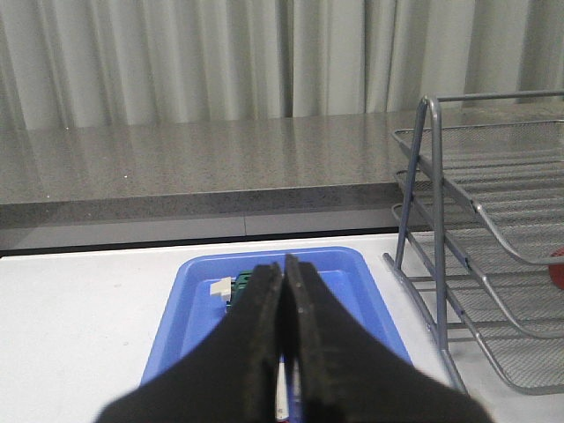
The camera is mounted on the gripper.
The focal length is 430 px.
[request] does pixel (x=458, y=334) sit further than 90 cm away from the lens
True or false?
[reply] False.
[request] what depth is pixel (x=245, y=228) at
Give it in centimeters. Roughly is fine.
[reply] 75 cm.
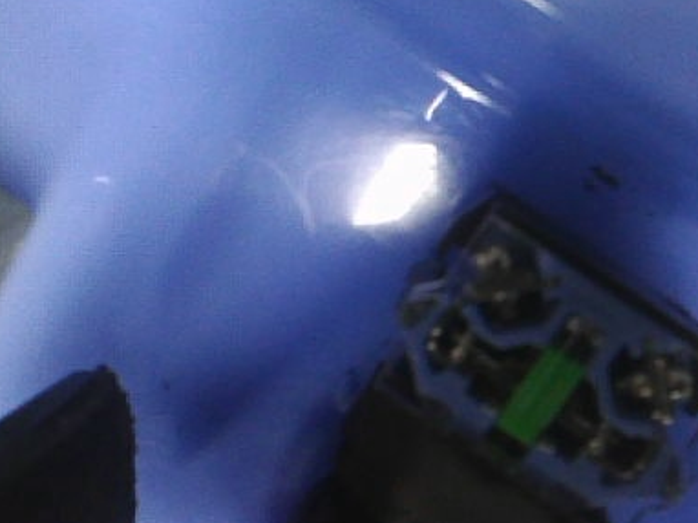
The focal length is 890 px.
[request] does pixel (x=412, y=465) sit further than 20 cm away from the lens
True or false?
[reply] False.
[request] what depth is pixel (x=364, y=465) at
Give it in centimeters. Roughly is fine.
[reply] 11 cm.
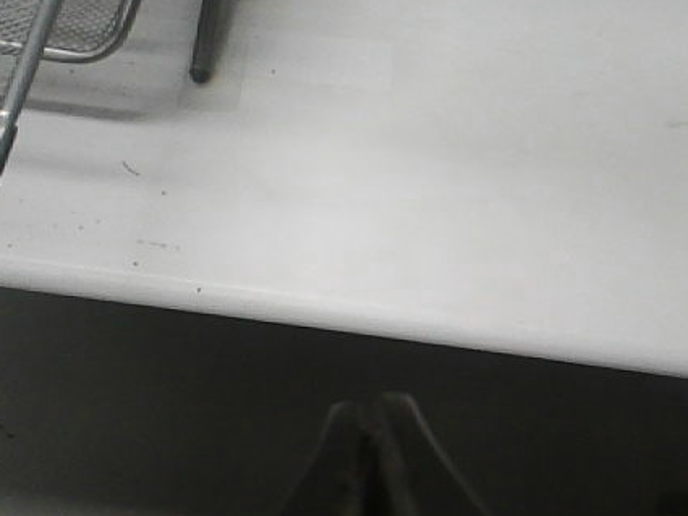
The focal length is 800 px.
[request] does pixel (x=522, y=327) sit further than 20 cm away from the lens
True or false?
[reply] True.
[request] what depth is pixel (x=379, y=63) at
Give it in centimeters. Roughly is fine.
[reply] 41 cm.
